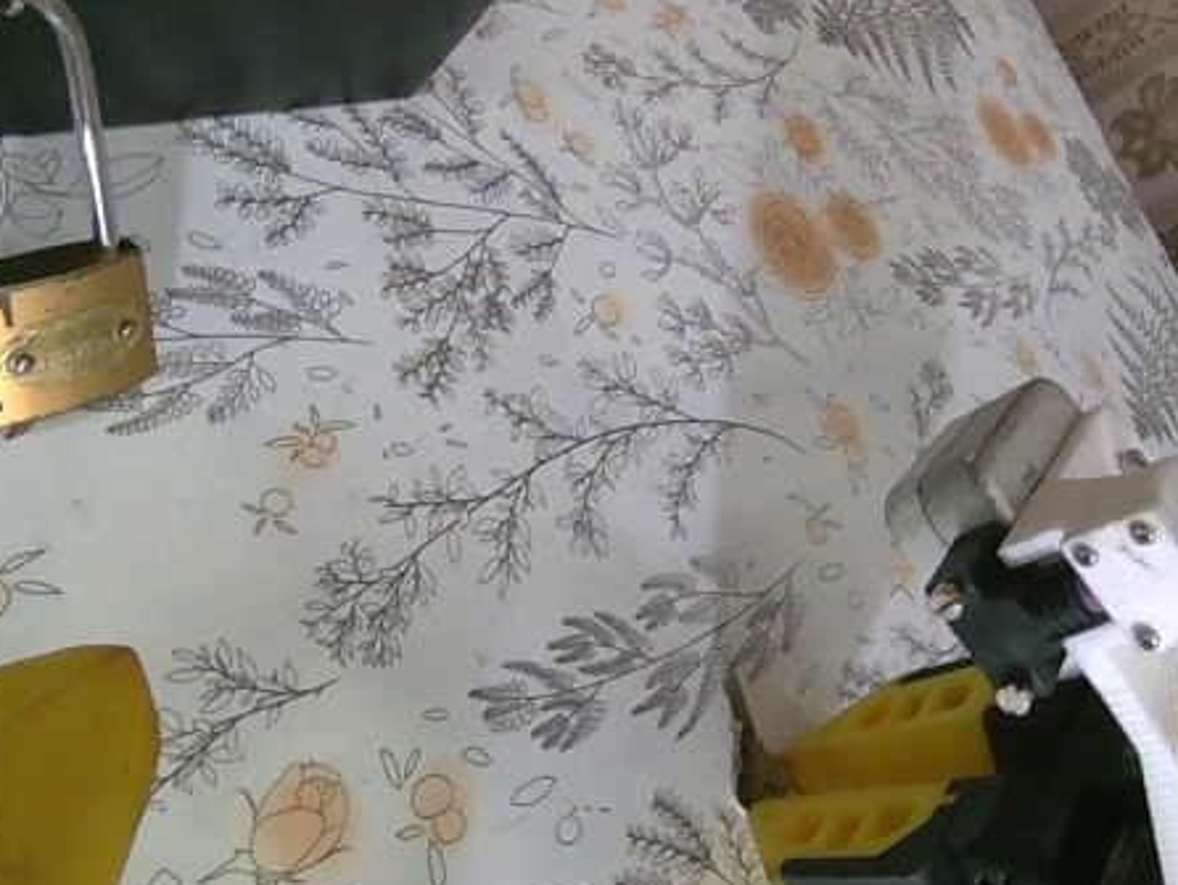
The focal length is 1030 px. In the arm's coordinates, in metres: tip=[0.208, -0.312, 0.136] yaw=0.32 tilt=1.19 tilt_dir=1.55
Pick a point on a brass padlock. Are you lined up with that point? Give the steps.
Brass padlock: at (51, 323)
Spot straight below the gripper: (205, 839)
Error right in the picture ≈ -0.051 m
Error up in the picture ≈ 0.069 m
Picture right, in the arm's axes = (cos(yaw), sin(yaw)) = (cos(0.32), sin(0.32)) = (0.949, 0.315)
Picture up, in the arm's axes = (-sin(yaw), cos(yaw)) = (-0.315, 0.949)
Move = error right × picture right + error up × picture up = -0.051 × (0.949, 0.315) + 0.069 × (-0.315, 0.949) = (-0.070, 0.049) m
Goal = tip + move = (0.208, -0.312) + (-0.070, 0.049) = (0.138, -0.263) m
Length of the move = √((-0.070)² + 0.049²) = 0.085 m
Lined up (within 0.02 m)? 0.085 ≥ 0.02, so no
